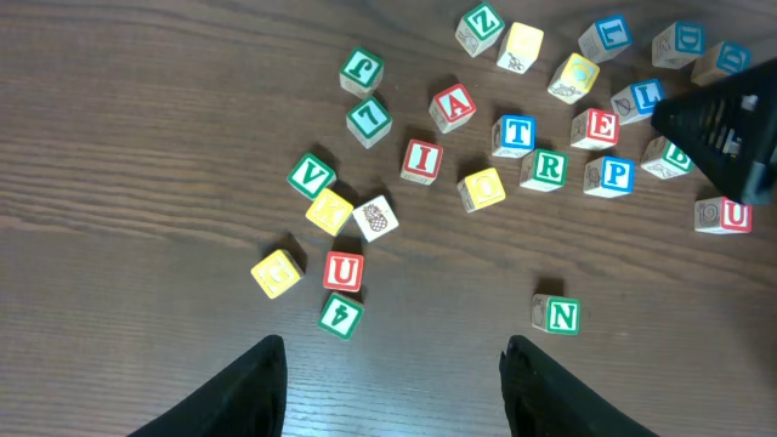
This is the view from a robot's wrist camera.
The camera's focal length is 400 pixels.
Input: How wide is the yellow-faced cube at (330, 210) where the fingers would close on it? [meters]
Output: About 0.032 meters across.
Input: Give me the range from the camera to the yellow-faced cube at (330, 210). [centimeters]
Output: 33.2 centimeters or so.
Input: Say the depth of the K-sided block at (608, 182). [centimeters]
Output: Its depth is about 35.5 centimeters.
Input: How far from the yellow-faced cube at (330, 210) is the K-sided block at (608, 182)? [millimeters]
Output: My estimate is 250 millimeters.
